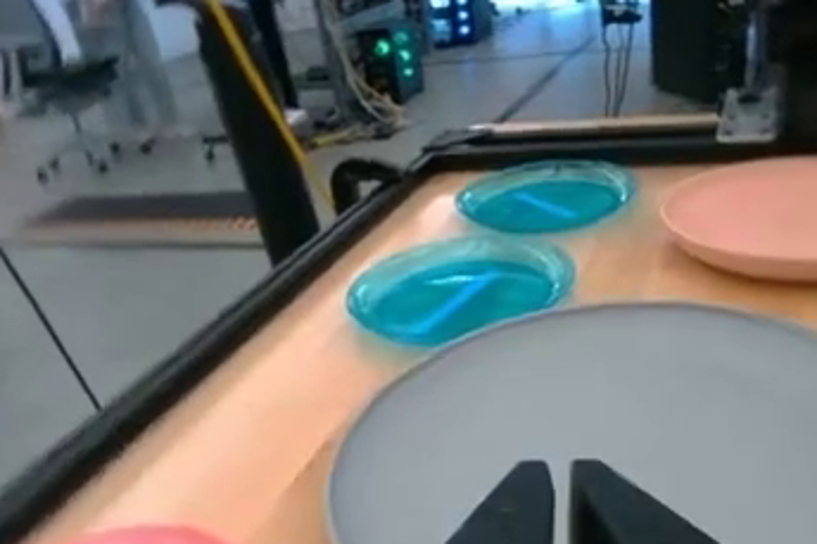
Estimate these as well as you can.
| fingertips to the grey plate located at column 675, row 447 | 10 in |
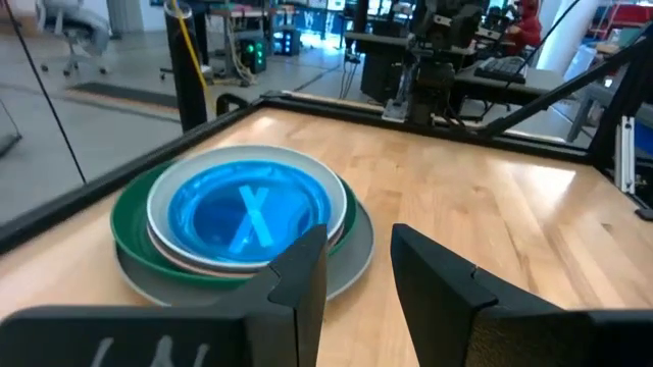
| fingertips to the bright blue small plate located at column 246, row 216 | 10 in |
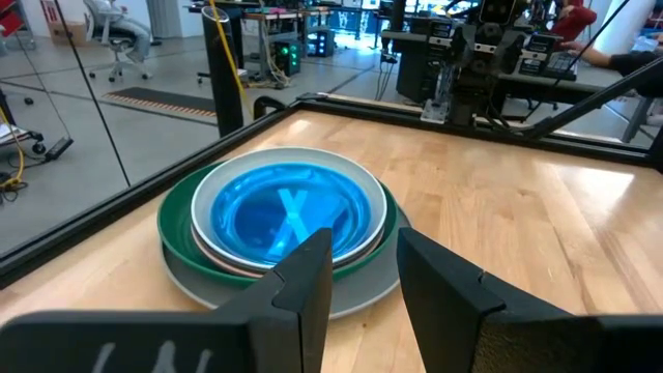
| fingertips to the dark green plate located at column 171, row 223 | 11 in |
